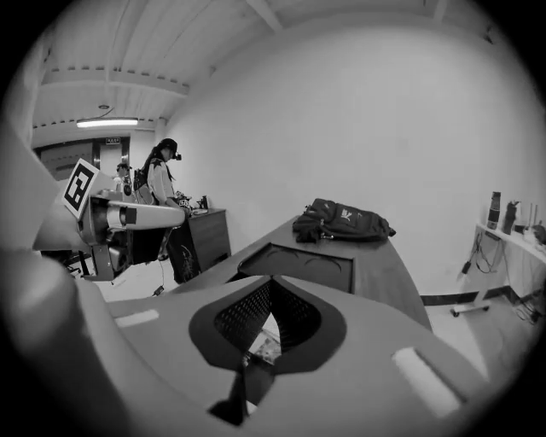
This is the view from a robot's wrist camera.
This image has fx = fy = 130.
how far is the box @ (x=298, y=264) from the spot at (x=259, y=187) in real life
Approximately 97.7 cm

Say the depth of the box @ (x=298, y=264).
Approximately 28.2 cm

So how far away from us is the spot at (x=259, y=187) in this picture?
Approximately 116.3 cm

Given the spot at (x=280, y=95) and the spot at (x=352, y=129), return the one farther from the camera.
The spot at (x=280, y=95)

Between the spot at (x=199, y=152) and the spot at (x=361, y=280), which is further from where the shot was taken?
The spot at (x=199, y=152)

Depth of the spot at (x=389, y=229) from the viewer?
Approximately 51.8 cm

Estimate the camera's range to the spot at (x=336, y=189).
Approximately 83.4 cm

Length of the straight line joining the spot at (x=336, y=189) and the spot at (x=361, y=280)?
Approximately 68.4 cm

